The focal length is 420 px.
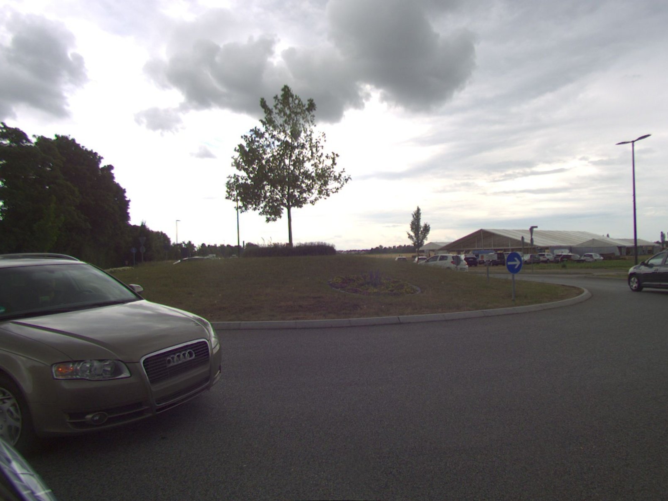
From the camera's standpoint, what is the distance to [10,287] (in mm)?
4696

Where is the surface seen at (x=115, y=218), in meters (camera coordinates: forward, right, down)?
(48.52, -25.31, -3.65)

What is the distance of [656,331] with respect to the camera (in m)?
7.10

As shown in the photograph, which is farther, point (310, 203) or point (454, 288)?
point (310, 203)

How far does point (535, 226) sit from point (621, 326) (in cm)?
2745

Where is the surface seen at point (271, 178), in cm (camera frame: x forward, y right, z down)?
(1916, -287, -323)

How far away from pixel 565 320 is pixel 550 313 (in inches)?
39.8

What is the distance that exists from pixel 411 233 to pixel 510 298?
87.0 feet

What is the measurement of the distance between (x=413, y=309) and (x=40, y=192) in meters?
37.6

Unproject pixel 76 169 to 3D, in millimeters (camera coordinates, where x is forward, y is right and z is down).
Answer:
(42342, -25957, -7956)

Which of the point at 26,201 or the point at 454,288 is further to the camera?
the point at 26,201

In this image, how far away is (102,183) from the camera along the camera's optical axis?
4635 centimetres

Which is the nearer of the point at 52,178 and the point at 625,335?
the point at 625,335

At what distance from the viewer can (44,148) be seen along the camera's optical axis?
36.3 meters

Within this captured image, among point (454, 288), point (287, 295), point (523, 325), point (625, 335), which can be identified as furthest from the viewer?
point (454, 288)

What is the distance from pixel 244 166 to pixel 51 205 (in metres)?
24.0

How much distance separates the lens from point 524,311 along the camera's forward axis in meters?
9.24

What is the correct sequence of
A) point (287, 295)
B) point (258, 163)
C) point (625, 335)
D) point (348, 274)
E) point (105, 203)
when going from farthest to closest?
point (105, 203)
point (258, 163)
point (348, 274)
point (287, 295)
point (625, 335)

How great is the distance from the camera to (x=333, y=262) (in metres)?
15.2

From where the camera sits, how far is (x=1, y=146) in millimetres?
36291

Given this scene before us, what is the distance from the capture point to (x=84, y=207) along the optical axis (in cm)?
4465

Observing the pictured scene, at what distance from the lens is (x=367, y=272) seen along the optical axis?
46.3 feet

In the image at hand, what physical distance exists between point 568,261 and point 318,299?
4593 centimetres
